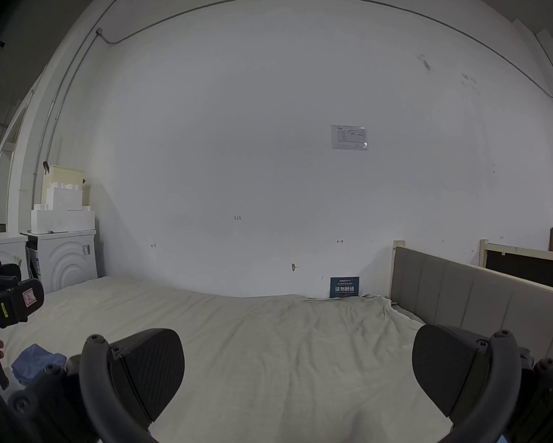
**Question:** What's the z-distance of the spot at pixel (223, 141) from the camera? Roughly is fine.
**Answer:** It's roughly 124 cm from the lens.

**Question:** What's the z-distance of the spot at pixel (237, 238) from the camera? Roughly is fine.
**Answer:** It's roughly 123 cm from the lens.

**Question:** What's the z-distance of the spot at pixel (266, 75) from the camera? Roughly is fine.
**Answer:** It's roughly 121 cm from the lens.

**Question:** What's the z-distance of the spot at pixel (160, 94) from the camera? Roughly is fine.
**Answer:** It's roughly 131 cm from the lens.

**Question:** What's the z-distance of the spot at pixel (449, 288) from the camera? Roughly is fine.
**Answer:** It's roughly 50 cm from the lens.

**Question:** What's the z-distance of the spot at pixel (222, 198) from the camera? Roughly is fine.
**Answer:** It's roughly 124 cm from the lens.

